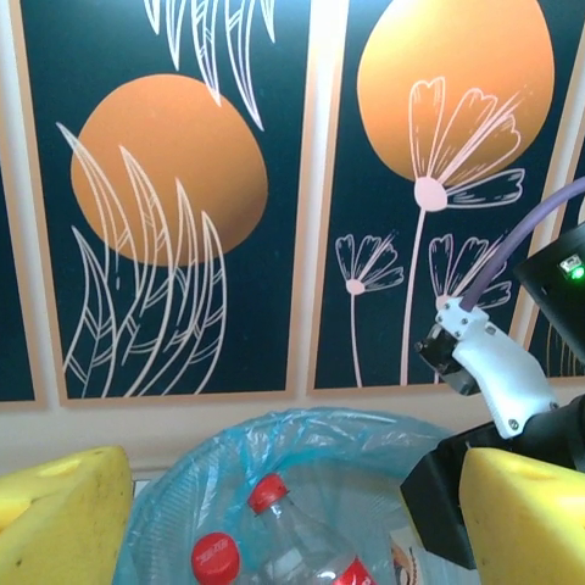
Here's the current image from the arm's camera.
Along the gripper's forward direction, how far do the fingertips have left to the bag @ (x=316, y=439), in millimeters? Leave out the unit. 214
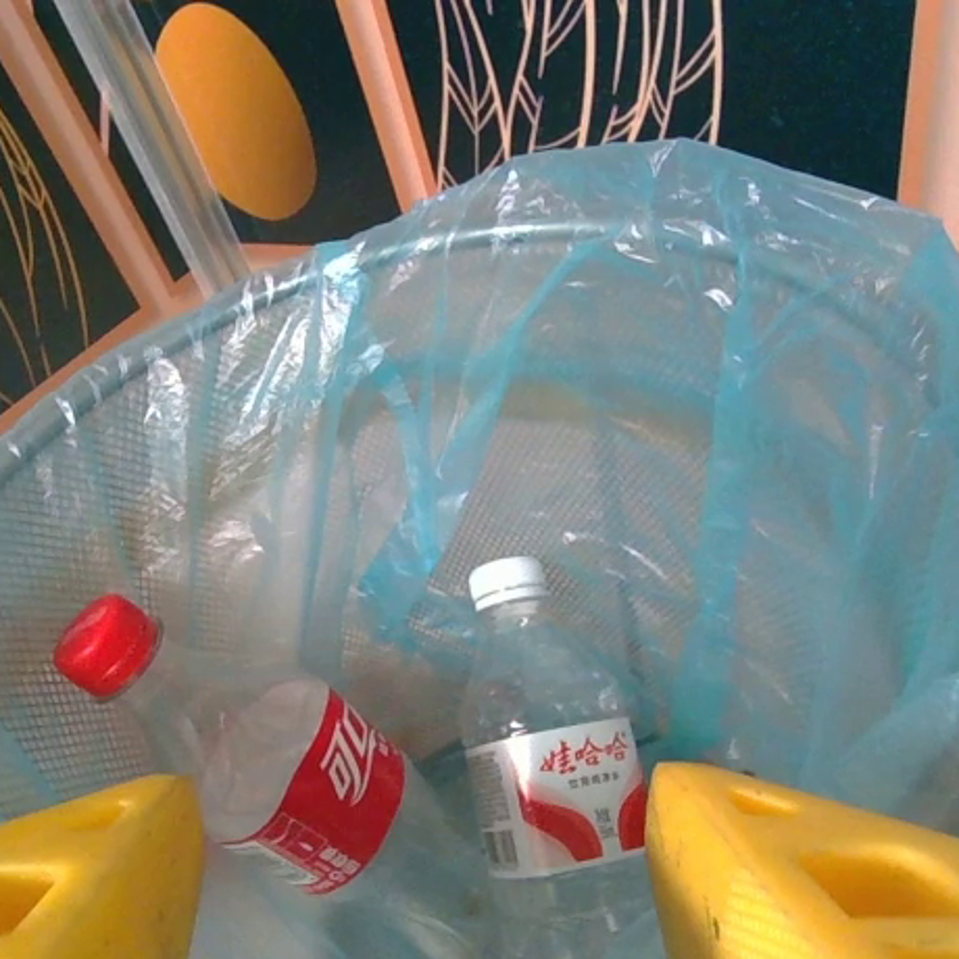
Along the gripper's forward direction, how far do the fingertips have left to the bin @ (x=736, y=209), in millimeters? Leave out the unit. 148
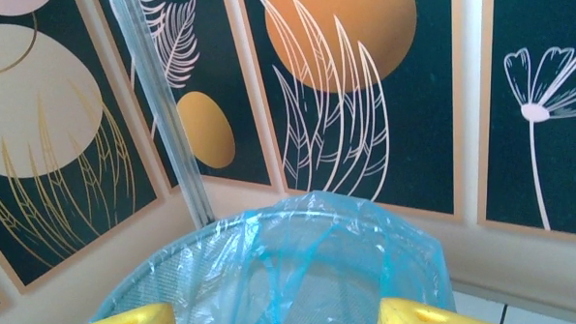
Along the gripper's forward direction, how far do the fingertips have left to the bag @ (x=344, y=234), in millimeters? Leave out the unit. 212
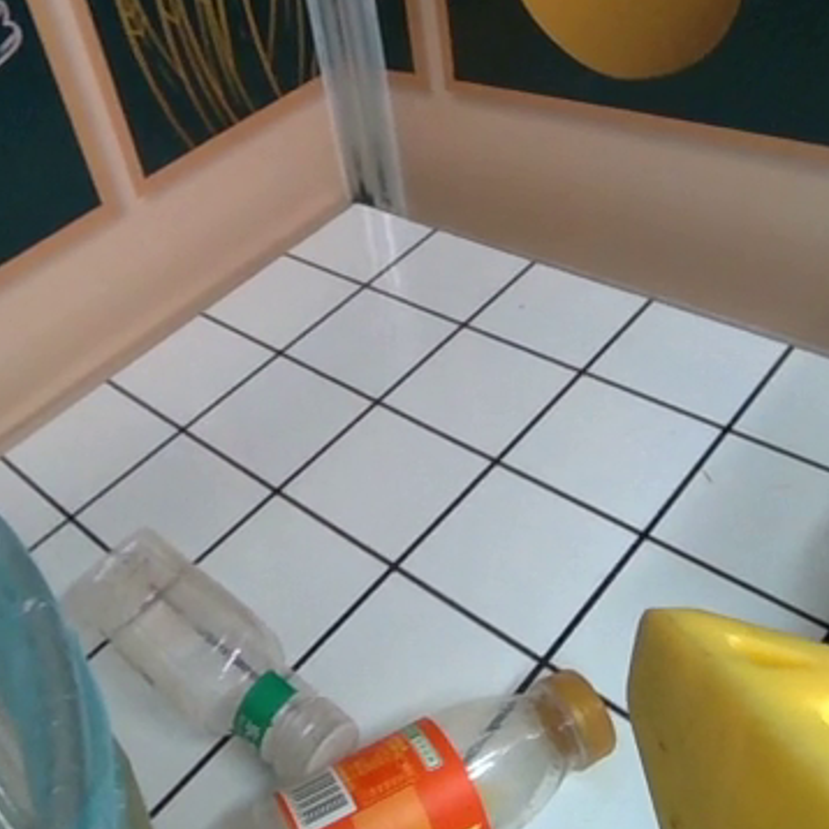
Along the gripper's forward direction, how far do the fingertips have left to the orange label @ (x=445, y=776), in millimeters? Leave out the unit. 182
